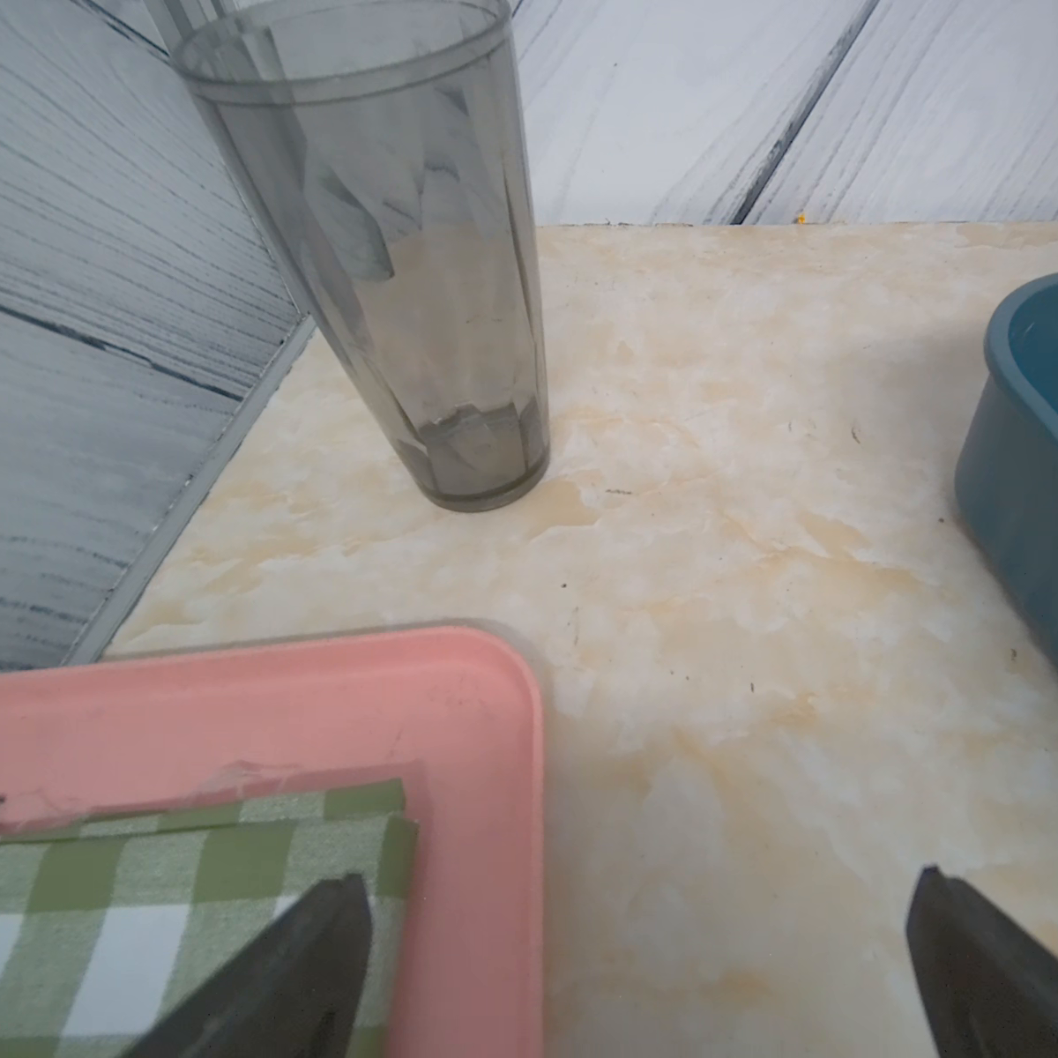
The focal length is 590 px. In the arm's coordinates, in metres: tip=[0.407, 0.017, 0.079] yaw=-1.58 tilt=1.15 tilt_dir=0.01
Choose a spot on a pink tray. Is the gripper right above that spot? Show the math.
Pink tray: pixel (15, 751)
Where the gripper would land: (627, 952)
Gap right in the image ≈ -0.191 m
Gap up in the image ≈ 0.050 m
Image right, in the arm's axes = (cos(yaw), sin(yaw)) = (cos(-1.58), sin(-1.58)) = (-0.009, -1.000)
Image up, in the arm's axes = (-sin(yaw), cos(yaw)) = (1.000, -0.009)
Move = gap right × image right + gap up × image up = -0.191 × (-0.009, -1.000) + 0.050 × (1.000, -0.009) = (0.052, 0.191) m
New position = tip + move = (0.407, 0.017) + (0.052, 0.191) = (0.459, 0.208) m
Distance to move = √(0.052² + 0.191²) = 0.198 m
Lined up (within 0.02 m)? 0.198 ≥ 0.02, so no
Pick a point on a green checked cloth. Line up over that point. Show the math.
Green checked cloth: pixel (27, 945)
Where the gripper would land: (627, 952)
Gap right in the image ≈ -0.143 m
Gap up in the image ≈ 0.000 m
Image right, in the arm's axes = (cos(yaw), sin(yaw)) = (cos(-1.58), sin(-1.58)) = (-0.009, -1.000)
Image up, in the arm's axes = (-sin(yaw), cos(yaw)) = (1.000, -0.009)
Move = gap right × image right + gap up × image up = -0.143 × (-0.009, -1.000) + 0.000 × (1.000, -0.009) = (0.001, 0.143) m
New position = tip + move = (0.407, 0.017) + (0.001, 0.143) = (0.408, 0.160) m
Distance to move = √(0.001² + 0.143²) = 0.143 m
Lined up before moving (within 0.02 m)? 0.143 ≥ 0.02, so no
